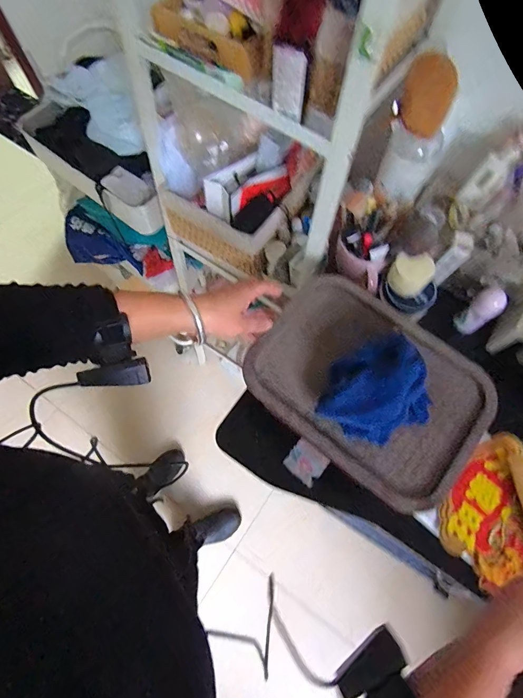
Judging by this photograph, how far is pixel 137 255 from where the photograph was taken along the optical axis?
0.995 metres

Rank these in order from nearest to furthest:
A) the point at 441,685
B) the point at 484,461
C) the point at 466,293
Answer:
the point at 441,685, the point at 484,461, the point at 466,293

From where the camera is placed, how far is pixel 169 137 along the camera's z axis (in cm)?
59.7

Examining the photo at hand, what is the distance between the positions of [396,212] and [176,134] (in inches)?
14.90

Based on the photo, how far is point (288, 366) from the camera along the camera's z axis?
0.479m

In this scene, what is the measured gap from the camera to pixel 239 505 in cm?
120.0

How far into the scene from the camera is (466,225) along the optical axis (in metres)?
0.592

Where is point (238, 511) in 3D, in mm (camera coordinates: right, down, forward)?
(-74, 526, 1188)

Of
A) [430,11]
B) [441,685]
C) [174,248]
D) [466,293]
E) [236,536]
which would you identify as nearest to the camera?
[441,685]

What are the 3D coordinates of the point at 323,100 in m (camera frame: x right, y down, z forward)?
(0.073, -0.288, 0.426)

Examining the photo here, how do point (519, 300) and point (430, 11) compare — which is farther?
point (519, 300)

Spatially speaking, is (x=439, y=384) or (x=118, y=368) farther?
(x=439, y=384)

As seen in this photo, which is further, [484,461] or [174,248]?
[174,248]

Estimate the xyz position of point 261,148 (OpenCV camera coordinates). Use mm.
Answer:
(0, -348, 635)

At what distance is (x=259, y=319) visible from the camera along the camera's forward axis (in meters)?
0.438

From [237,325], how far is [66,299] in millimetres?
178

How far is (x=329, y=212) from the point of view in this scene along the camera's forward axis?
0.498 metres

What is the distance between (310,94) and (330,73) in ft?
0.093

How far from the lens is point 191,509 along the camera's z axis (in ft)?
4.057

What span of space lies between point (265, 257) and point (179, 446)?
87.6 centimetres

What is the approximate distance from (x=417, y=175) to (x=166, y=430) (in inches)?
45.10

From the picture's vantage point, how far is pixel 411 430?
45.4 cm

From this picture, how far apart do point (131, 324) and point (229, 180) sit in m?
0.376
